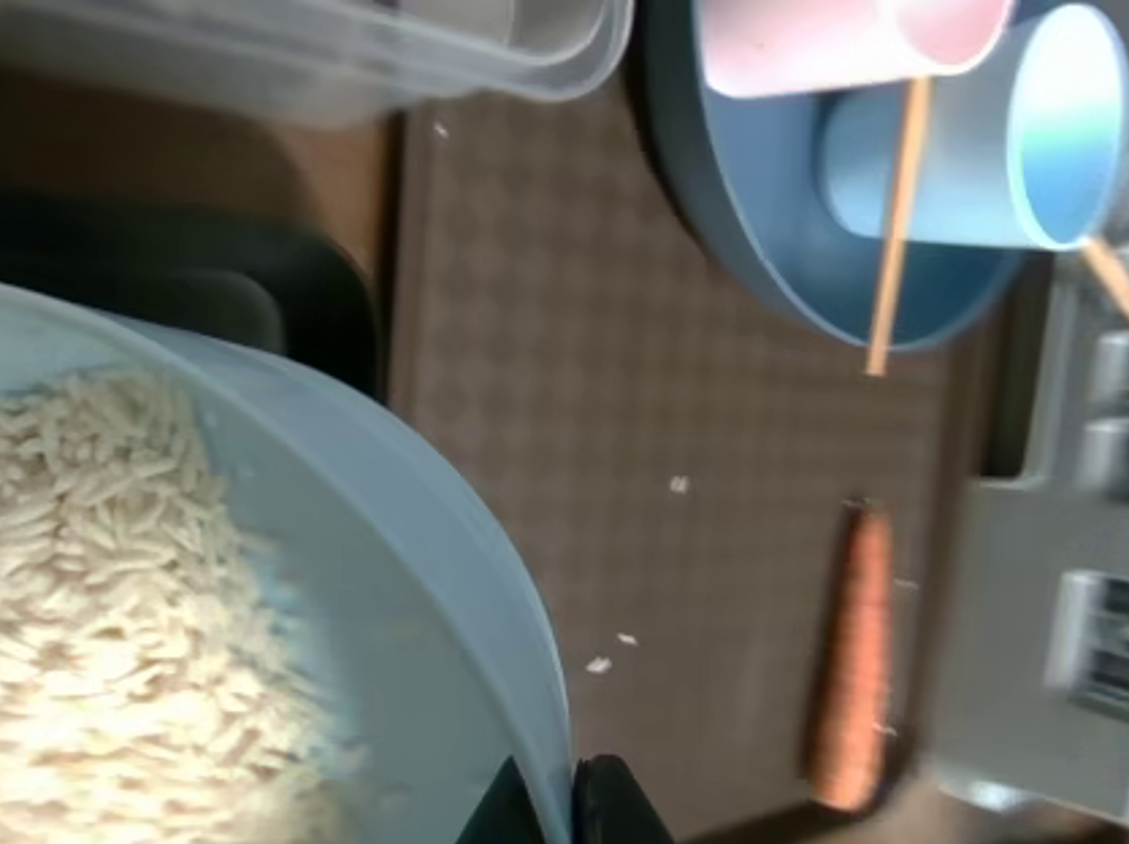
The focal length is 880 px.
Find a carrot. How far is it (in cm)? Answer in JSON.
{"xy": [846, 775], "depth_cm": 37.6}
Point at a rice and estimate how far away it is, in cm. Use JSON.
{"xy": [39, 715], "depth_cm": 12.3}
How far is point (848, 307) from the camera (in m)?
0.334
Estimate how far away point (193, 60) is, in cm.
21.3
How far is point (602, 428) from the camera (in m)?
0.303
